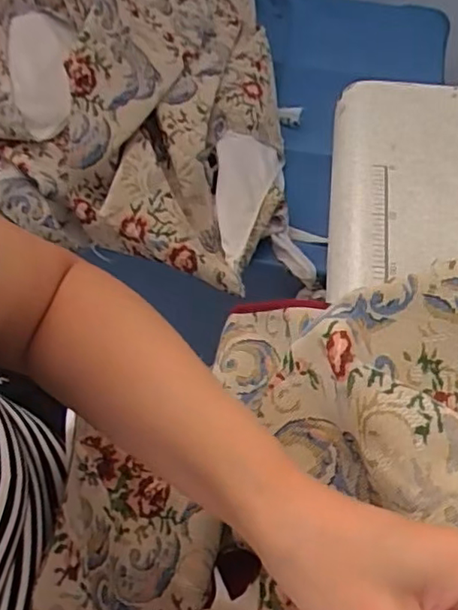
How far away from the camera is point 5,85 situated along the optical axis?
64.5 cm

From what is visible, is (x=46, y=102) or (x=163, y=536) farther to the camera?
(x=46, y=102)

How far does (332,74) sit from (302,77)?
4.7cm

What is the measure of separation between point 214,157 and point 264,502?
0.50 meters

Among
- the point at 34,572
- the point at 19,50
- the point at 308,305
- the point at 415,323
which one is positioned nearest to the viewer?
the point at 34,572

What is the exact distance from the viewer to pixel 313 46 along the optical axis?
34.87 inches

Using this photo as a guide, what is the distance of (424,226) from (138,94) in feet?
1.11

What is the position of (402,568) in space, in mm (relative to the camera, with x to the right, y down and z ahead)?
(61, 93, 199)

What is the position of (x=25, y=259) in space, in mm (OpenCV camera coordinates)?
(-112, -24, 340)

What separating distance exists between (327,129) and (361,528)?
646 mm

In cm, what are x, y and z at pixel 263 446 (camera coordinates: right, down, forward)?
(1.5, 6.1, 25.0)

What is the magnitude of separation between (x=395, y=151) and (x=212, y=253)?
21.5 cm

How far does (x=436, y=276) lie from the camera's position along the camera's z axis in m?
0.40

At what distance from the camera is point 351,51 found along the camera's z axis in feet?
2.84

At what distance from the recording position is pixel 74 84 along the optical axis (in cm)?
62.8

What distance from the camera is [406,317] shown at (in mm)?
397

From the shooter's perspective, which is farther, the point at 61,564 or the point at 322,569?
the point at 61,564

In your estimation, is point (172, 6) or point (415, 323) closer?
point (415, 323)

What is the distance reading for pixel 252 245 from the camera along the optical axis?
0.66 metres

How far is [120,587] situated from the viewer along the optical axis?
0.44 meters

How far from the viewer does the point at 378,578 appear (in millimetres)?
198

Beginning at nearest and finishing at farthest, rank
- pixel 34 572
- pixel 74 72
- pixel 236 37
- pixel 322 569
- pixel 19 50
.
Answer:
1. pixel 322 569
2. pixel 34 572
3. pixel 74 72
4. pixel 19 50
5. pixel 236 37

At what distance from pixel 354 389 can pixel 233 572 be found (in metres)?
0.23
